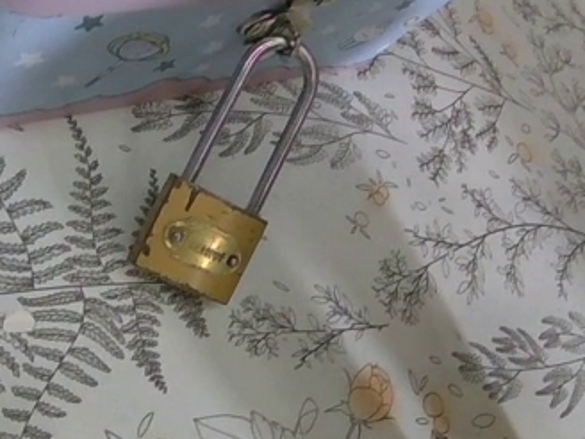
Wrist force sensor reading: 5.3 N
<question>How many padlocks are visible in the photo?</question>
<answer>There is one padlock visible.</answer>
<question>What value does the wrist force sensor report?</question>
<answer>The wrist force sensor reports 5.3 N.</answer>
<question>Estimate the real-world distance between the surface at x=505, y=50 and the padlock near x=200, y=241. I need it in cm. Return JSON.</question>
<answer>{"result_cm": 21.2}</answer>
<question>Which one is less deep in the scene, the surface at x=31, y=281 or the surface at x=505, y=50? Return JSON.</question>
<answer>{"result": "surface at x=31, y=281"}</answer>
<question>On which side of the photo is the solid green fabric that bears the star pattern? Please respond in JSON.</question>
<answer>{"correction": "The fabric bearing the star pattern is light blue, not solid green.", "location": "top left"}</answer>
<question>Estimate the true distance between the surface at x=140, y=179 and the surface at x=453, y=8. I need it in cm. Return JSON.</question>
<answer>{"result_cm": 18.9}</answer>
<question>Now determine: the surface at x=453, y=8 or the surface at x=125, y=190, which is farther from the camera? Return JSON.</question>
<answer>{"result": "surface at x=453, y=8"}</answer>
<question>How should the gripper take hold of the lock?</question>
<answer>Grip the body firmly by its sides.</answer>
